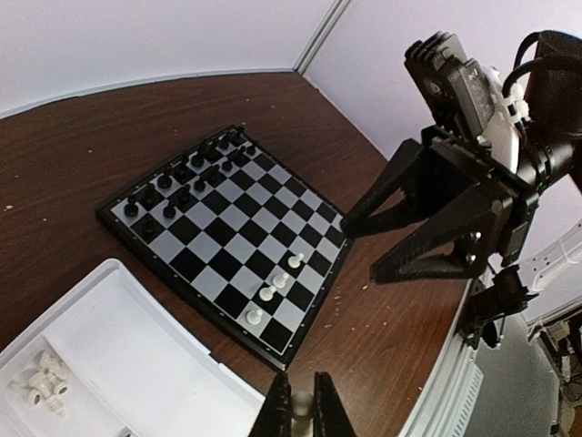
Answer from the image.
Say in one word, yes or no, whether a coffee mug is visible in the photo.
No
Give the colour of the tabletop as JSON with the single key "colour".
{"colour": "brown"}
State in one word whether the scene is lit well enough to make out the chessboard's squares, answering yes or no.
Yes
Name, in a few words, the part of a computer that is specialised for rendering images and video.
The graphics processing unit (GPU)
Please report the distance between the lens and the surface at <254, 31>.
About 0.593m.
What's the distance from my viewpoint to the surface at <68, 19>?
About 0.287m.
